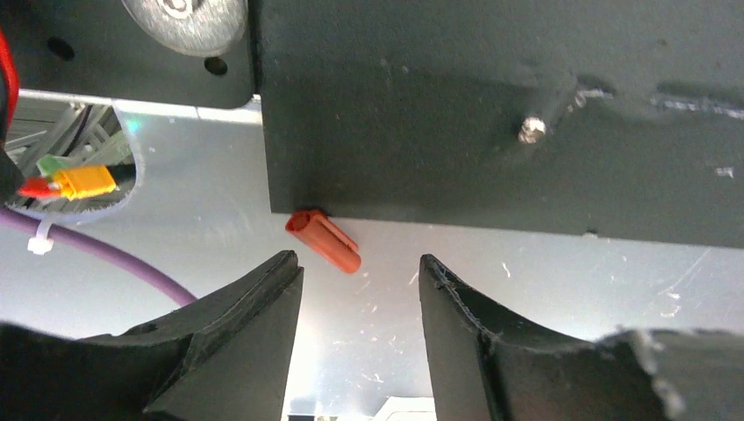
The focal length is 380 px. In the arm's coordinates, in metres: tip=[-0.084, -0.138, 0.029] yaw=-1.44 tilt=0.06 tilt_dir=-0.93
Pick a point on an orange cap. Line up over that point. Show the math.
Orange cap: at (311, 227)
Going straight down, the gripper lands at: (355, 217)
Gap right in the picture ≈ -0.019 m
Gap up in the picture ≈ 0.001 m
Picture right, in the arm's axes = (cos(yaw), sin(yaw)) = (cos(-1.44), sin(-1.44)) = (0.130, -0.991)
Picture up, in the arm's axes = (-sin(yaw), cos(yaw)) = (0.991, 0.130)
Move = gap right × picture right + gap up × picture up = -0.019 × (0.130, -0.991) + 0.001 × (0.991, 0.130) = (-0.001, 0.019) m
Goal = tip + move = (-0.084, -0.138) + (-0.001, 0.019) = (-0.085, -0.119) m
Length of the move = √((-0.001)² + 0.019²) = 0.019 m
Lined up before the move (within 0.02 m)? 0.019 < 0.02, so yes
